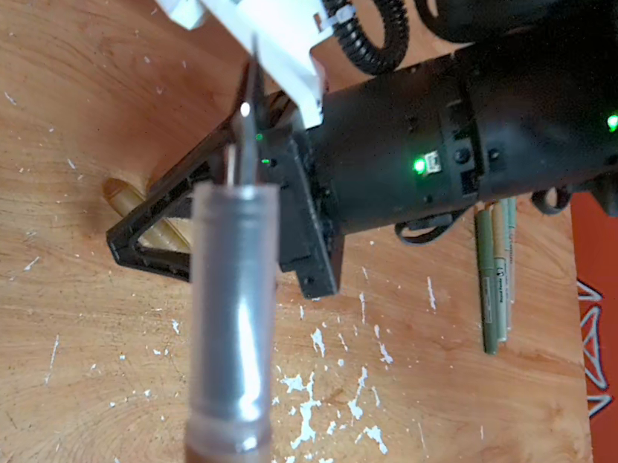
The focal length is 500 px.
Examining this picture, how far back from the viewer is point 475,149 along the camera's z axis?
7.73 inches

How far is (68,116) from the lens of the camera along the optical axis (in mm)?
245

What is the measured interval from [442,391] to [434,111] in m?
0.332

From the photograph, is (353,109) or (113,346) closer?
(353,109)

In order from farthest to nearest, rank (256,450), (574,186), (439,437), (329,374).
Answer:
(439,437) → (329,374) → (574,186) → (256,450)

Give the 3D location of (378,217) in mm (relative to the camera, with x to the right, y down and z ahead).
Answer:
(26, -5, 210)

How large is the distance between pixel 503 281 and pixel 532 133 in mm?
406

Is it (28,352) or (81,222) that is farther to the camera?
(81,222)

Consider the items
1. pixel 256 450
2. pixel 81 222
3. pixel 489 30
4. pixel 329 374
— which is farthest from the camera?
pixel 329 374

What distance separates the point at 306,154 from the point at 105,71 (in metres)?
0.144

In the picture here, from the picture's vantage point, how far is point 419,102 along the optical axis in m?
0.198

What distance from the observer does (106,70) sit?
0.267 meters

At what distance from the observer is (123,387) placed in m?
0.243

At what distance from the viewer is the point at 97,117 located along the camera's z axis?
257mm

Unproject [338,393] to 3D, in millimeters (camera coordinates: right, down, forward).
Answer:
(18, 109, 366)

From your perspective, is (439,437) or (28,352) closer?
(28,352)

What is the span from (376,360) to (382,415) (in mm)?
40

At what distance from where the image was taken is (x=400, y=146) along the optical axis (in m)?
0.197

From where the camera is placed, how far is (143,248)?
0.736ft

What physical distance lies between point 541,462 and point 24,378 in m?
0.570

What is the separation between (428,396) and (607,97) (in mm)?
317

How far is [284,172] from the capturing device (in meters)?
0.180

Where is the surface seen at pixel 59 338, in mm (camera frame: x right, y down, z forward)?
(-121, 48, 222)
